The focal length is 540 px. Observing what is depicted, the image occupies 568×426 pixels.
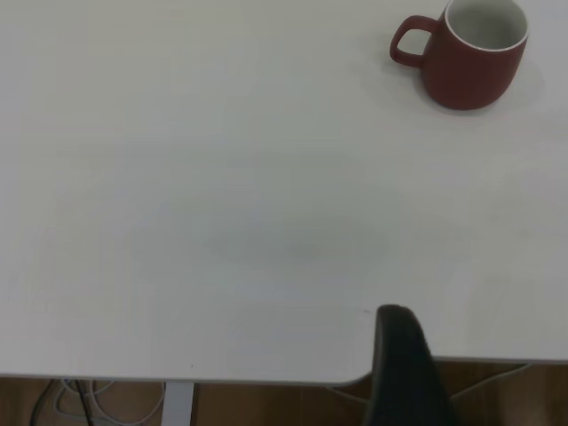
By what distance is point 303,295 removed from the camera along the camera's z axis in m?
0.486

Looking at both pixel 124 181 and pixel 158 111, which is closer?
pixel 124 181

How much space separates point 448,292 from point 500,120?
204mm

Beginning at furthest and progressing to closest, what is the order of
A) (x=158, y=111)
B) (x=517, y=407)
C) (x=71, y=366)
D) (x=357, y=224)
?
(x=517, y=407)
(x=158, y=111)
(x=357, y=224)
(x=71, y=366)

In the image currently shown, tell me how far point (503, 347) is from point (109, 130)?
42.9 cm

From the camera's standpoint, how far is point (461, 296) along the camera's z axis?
487mm

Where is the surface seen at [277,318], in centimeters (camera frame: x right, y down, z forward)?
(-1.1, 8.7, 47.6)

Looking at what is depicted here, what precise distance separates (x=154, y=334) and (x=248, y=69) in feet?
0.989

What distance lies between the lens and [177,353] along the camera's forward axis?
46.2 centimetres

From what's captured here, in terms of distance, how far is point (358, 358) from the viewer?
462mm

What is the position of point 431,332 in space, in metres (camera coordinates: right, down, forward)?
(0.123, 0.098, 0.473)

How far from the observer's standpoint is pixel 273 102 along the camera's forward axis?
1.899ft

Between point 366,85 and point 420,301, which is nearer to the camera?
point 420,301

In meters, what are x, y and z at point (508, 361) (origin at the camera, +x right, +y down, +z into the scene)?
(0.185, 0.121, 0.465)

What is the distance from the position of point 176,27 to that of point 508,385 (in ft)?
3.330

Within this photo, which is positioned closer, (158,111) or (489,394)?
(158,111)

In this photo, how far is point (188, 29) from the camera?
0.622m

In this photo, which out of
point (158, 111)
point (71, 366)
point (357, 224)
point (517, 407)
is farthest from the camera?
point (517, 407)

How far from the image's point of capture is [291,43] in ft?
2.019

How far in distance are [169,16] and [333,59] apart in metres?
0.196

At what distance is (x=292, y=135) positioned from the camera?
22.08 inches

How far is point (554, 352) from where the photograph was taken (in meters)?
0.466

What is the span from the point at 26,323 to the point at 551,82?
1.887 feet
